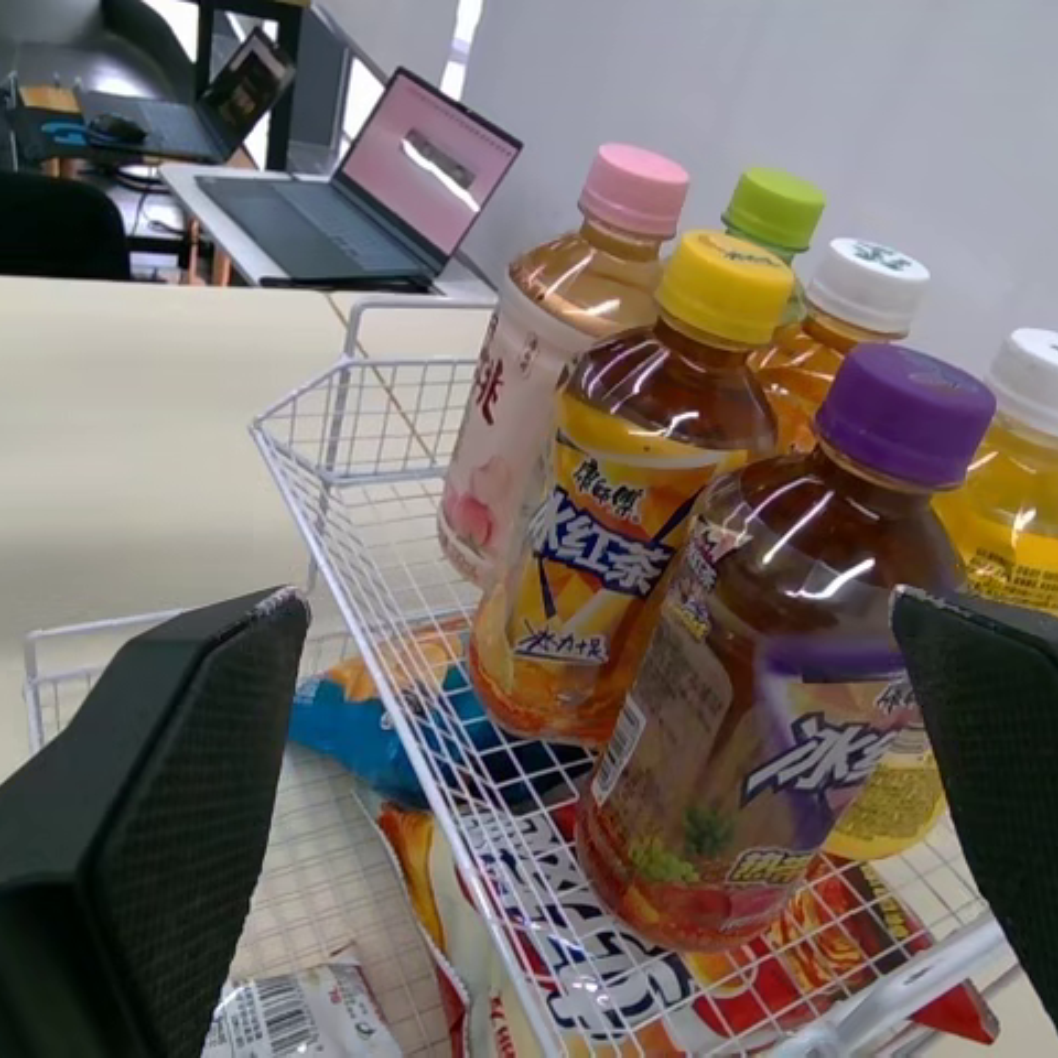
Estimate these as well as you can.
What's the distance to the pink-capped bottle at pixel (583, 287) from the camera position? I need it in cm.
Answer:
Estimated at 26.1 centimeters.
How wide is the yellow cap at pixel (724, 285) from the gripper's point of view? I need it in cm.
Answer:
2.8 centimeters or so.
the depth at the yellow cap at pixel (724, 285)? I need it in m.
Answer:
0.198 meters or so.
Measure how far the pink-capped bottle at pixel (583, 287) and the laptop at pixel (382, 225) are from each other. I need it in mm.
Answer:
I get 1035 millimeters.
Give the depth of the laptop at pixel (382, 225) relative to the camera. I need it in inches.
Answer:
Close to 47.4 inches.
